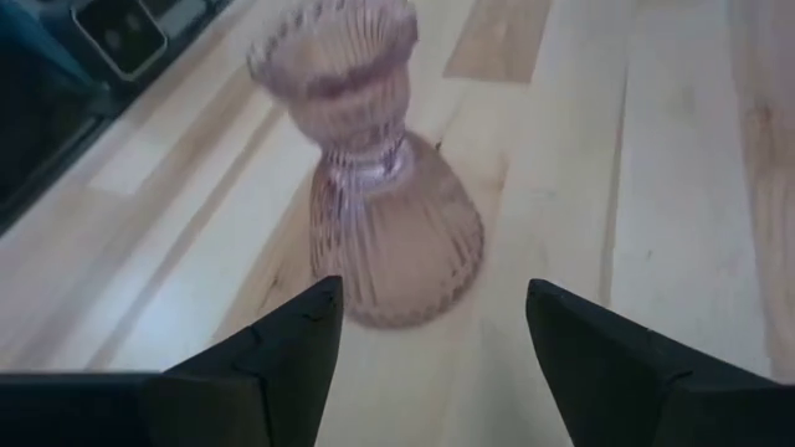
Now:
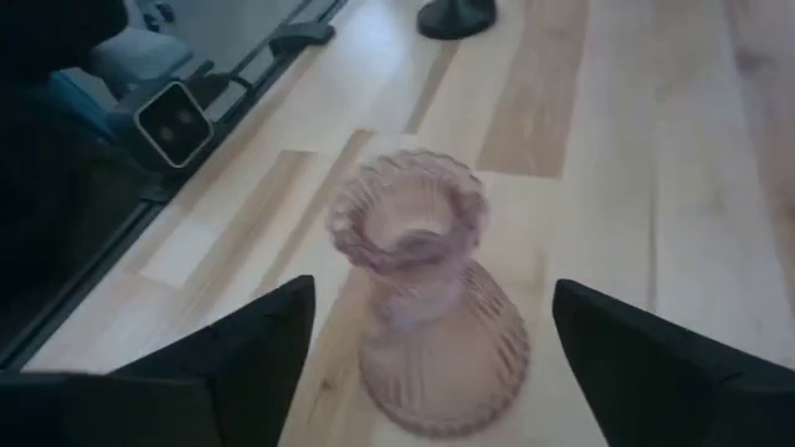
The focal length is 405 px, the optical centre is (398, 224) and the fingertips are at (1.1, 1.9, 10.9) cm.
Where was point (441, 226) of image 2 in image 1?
[370, 58]
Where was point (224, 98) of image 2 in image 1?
[180, 10]
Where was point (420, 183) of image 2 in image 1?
[351, 18]
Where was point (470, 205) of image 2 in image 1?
[403, 35]
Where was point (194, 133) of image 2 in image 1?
[145, 42]
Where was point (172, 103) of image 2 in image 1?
[117, 6]
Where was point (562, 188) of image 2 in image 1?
[530, 95]
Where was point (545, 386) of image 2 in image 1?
[498, 280]
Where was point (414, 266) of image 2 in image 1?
[336, 95]
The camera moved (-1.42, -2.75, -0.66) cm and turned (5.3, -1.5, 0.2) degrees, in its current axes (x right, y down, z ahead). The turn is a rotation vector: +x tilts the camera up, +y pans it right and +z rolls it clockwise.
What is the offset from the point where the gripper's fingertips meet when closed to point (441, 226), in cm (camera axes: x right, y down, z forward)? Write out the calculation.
Match in image 1: (370, 58)
Lens distortion: small
With the camera's turn undone = (370, 58) rotated by (-5.3, 1.5, -0.2) degrees = (381, 101)
Parallax in y = 101 - 226 = -125 px
Pixels from centre = 101 - 224 = -123 px
Depth = (focal length × move down - pixels from centre × move ahead) / parallax = (405 × (-2.75) - (-123) × (-0.66)) / (-125) = (-1113.75 - 81.18) / (-125) = -1194.93 / (-125) = 9.6 cm
Right of the camera = (x - centre x) × depth / focal length = (441 - 398) × 9.6 / 405 = 1.0 cm
Down from the camera = (y - centre y) × depth / focal length = (226 - 224) × 9.6 / 405 = 0.0 cm
Offset = (right, down, depth) - fingertips = (1.0, 0.0, 9.6) - (1.1, 1.9, 10.9) = (-0.1, -1.9, -1.3) cm
Is that point where the fingertips would close? no
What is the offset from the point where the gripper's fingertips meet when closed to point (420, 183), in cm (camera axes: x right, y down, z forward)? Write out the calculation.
Match in image 1: (351, 18)
Lens distortion: small
With the camera's turn undone = (351, 18) rotated by (-5.3, 1.5, -0.2) degrees = (363, 64)
Parallax in y = 64 - 183 = -119 px
Pixels from centre = 64 - 224 = -160 px
Depth = (focal length × move down - pixels from centre × move ahead) / parallax = (405 × (-2.75) - (-160) × (-0.66)) / (-119) = (-1113.75 - 105.6) / (-119) = -1219.35 / (-119) = 10.2 cm
Right of the camera = (x - centre x) × depth / focal length = (420 - 398) × 10.2 / 405 = 0.6 cm
Down from the camera = (y - centre y) × depth / focal length = (183 - 224) × 10.2 / 405 = -1.0 cm
Offset = (right, down, depth) - fingertips = (0.6, -1.0, 10.2) - (1.1, 1.9, 10.9) = (-0.5, -2.9, -0.7) cm
Is that point where the fingertips would close? no
